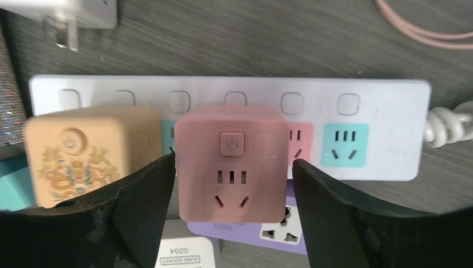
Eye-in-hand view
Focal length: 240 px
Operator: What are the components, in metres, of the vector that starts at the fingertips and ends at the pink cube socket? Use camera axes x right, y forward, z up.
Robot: 0.000, -0.028, 0.016
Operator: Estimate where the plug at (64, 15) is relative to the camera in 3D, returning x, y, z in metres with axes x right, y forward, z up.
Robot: -0.115, 0.159, 0.079
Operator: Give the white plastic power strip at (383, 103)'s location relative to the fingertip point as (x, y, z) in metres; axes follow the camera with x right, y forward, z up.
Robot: 0.111, 0.028, 0.040
